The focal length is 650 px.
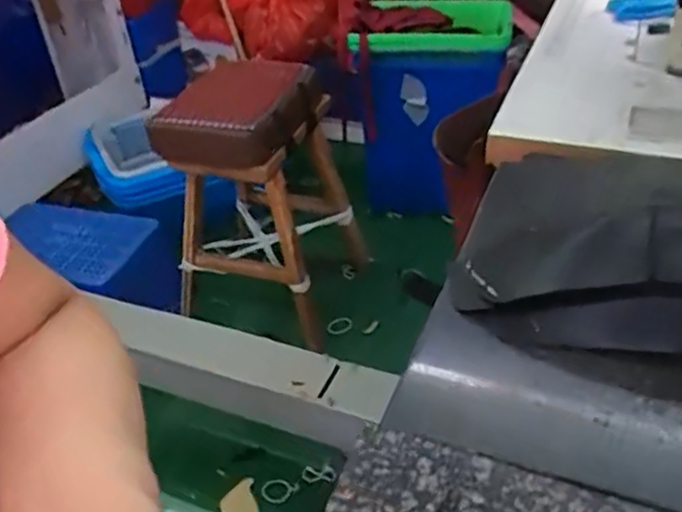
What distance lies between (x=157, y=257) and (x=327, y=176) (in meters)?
0.44

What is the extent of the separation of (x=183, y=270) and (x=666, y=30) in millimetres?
1072

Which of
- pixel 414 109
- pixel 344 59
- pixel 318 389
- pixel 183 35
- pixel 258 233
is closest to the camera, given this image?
pixel 318 389

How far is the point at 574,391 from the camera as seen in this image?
39.3 cm

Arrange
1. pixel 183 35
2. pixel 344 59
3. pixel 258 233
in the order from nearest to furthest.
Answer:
pixel 258 233, pixel 344 59, pixel 183 35

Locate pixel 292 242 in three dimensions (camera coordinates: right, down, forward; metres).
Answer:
(-0.105, -0.028, 1.408)

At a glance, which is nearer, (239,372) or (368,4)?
(239,372)

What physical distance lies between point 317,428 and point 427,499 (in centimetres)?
76.7

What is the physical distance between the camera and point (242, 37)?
2114 millimetres

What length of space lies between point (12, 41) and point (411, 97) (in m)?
1.28

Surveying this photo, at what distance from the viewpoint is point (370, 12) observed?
1.86 m

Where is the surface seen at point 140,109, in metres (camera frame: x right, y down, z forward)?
(-0.646, -0.470, 2.112)

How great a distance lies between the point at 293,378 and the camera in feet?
3.55

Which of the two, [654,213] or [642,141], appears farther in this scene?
[642,141]

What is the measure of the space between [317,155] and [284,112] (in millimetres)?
122

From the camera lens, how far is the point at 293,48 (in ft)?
6.80

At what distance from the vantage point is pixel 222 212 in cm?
165.8

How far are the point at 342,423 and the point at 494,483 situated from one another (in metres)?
0.73

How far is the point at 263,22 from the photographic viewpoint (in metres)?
2.12

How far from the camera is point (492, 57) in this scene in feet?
4.98

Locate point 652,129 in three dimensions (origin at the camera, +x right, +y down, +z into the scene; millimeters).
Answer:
(322, -131, 671)

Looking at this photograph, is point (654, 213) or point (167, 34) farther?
point (167, 34)

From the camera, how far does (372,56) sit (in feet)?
5.63
